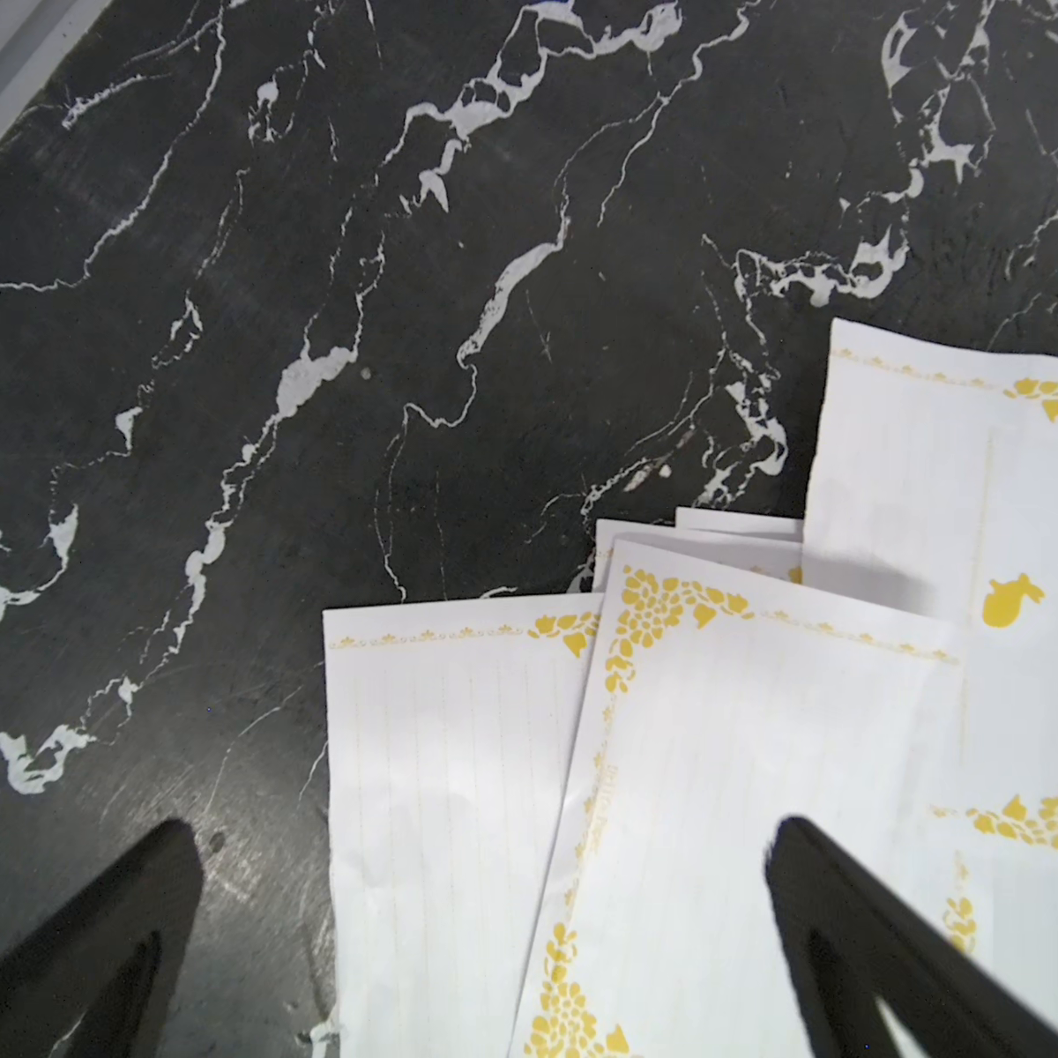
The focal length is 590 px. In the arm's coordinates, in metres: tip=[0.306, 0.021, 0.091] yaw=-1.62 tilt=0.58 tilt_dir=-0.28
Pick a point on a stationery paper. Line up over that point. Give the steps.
Stationery paper: pixel (454, 681)
Going straight down, the gripper lands at: (447, 727)
Offset right in the picture ≈ 0.002 m
Offset up in the picture ≈ 0.012 m
Picture right, in the arm's axes = (cos(yaw), sin(yaw)) = (cos(-1.62), sin(-1.62)) = (-0.049, -0.999)
Picture up, in the arm's axes = (-sin(yaw), cos(yaw)) = (0.999, -0.049)
Move = offset right × picture right + offset up × picture up = 0.002 × (-0.049, -0.999) + 0.012 × (0.999, -0.049) = (0.012, -0.003) m
Target = tip + move = (0.306, 0.021) + (0.012, -0.003) = (0.318, 0.018) m
Distance to move = √(0.012² + (-0.003)²) = 0.012 m
Already lined up (within 0.02 m)? 0.012 < 0.02, so yes
